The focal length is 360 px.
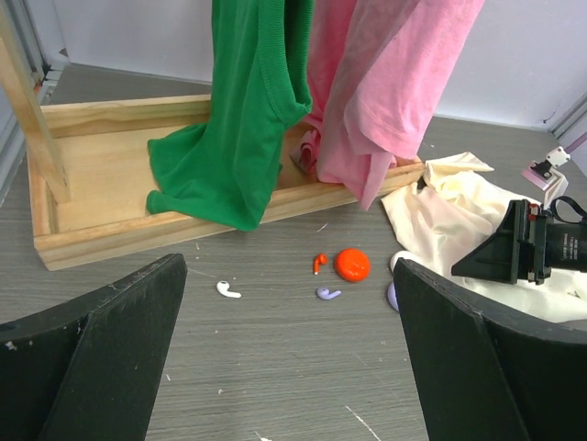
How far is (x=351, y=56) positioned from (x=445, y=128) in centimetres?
54.5

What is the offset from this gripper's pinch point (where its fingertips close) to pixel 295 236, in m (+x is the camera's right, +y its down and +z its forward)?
(0.005, 0.004, 0.375)

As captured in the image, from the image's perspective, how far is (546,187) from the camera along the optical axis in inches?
17.64

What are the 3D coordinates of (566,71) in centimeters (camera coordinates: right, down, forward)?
(61.4, -33.9, 79.9)

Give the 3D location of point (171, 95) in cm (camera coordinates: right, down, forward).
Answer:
(-22.5, -23.2, 65.5)

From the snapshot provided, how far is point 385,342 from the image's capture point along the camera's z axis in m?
0.46

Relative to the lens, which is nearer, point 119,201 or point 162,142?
point 119,201

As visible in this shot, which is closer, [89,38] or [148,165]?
[148,165]

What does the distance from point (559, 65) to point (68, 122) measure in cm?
97.3

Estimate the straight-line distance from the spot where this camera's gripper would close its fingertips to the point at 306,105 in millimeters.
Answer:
203

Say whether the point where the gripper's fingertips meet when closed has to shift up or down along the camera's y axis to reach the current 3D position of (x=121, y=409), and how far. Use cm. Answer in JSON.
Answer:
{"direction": "down", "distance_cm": 3.3}

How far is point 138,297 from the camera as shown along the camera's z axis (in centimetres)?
10.3

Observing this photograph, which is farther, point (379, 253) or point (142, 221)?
point (379, 253)

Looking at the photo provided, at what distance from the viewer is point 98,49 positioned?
25.28 inches

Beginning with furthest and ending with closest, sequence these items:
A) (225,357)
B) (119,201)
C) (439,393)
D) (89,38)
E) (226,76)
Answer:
(89,38), (119,201), (225,357), (226,76), (439,393)

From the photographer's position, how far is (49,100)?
58.3cm

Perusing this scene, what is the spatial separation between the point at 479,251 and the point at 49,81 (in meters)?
0.74

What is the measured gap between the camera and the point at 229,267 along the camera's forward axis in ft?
1.54

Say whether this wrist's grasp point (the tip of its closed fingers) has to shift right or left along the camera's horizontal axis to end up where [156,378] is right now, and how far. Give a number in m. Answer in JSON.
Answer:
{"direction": "left", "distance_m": 0.043}

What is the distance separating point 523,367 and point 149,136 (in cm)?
58.9

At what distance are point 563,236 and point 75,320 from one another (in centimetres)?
49.8

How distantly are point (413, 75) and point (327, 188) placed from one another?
26.5 centimetres

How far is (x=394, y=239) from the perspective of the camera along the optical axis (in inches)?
22.28

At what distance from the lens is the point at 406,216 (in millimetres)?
578

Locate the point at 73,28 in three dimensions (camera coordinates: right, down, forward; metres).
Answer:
(-0.379, -0.333, 0.612)

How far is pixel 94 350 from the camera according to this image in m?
0.08

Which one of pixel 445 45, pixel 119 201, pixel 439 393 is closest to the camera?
pixel 439 393
